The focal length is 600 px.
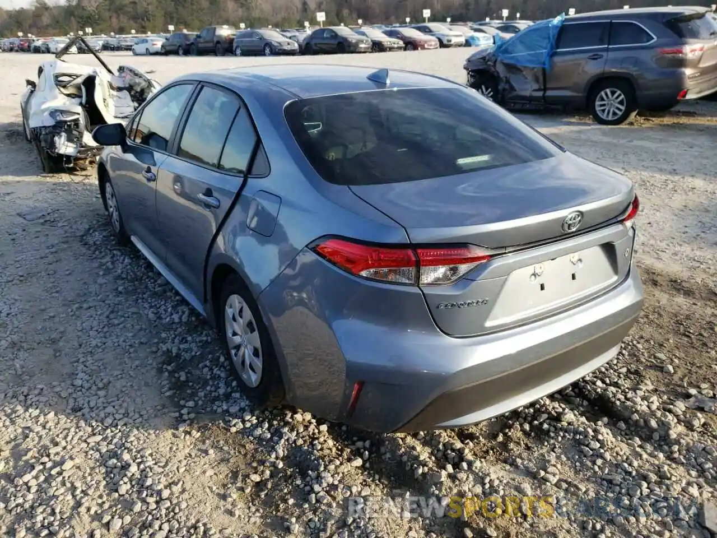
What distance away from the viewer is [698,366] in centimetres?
333

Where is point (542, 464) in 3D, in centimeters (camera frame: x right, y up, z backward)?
(81, -87, -266)

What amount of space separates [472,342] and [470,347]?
0.07 feet

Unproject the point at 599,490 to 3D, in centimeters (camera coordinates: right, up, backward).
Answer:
(100, -92, -250)

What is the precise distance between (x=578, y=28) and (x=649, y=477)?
9.67 meters

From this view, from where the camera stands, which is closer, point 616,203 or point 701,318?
point 616,203

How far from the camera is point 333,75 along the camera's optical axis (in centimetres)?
340

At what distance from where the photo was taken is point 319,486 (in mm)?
2557

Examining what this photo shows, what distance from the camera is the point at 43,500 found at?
2.53 metres

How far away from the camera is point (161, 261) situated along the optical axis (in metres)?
4.08

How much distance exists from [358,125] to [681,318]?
8.11ft

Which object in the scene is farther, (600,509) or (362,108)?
(362,108)

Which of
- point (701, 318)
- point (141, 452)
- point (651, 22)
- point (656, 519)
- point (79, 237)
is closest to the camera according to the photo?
point (656, 519)

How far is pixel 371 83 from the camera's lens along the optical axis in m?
3.29

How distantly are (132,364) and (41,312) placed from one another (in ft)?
3.53

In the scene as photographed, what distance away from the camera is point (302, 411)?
2988mm

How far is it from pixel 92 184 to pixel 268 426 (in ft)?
17.8

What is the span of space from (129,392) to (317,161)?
1678 millimetres

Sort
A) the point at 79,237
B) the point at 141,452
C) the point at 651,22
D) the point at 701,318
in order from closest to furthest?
the point at 141,452 → the point at 701,318 → the point at 79,237 → the point at 651,22

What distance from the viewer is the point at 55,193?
685cm

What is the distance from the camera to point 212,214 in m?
3.07

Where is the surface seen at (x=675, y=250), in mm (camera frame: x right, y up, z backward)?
(2585, 153, -4910)

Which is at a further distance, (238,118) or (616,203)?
(238,118)
